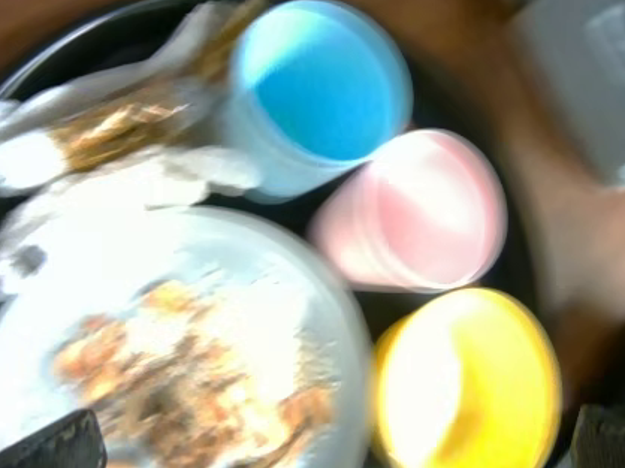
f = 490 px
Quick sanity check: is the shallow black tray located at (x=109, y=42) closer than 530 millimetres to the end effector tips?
yep
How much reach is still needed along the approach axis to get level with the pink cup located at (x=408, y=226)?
0.199 metres
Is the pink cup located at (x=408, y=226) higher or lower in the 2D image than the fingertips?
higher
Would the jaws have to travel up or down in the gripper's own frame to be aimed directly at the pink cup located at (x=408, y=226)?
down
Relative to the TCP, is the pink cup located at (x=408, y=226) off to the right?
yep
